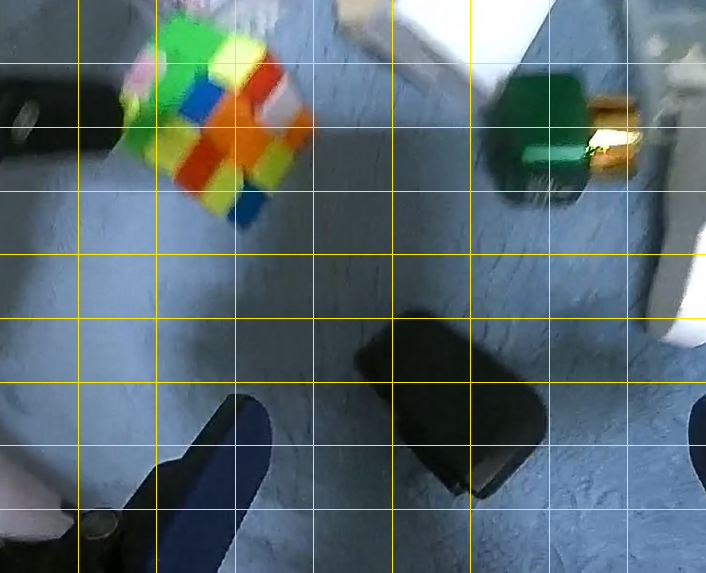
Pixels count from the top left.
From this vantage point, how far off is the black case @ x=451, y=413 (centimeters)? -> 15.6
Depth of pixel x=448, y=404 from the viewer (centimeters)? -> 15.7
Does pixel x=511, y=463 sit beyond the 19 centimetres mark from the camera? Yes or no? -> No.
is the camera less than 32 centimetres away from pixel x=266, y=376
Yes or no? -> Yes.
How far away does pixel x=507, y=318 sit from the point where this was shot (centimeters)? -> 17.7
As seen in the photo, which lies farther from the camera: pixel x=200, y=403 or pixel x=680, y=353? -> pixel x=200, y=403
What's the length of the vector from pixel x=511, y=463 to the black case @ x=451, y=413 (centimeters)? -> 2.1
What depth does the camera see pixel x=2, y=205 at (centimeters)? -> 26.8
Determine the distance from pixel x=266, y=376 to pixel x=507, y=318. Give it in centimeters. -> 8.3
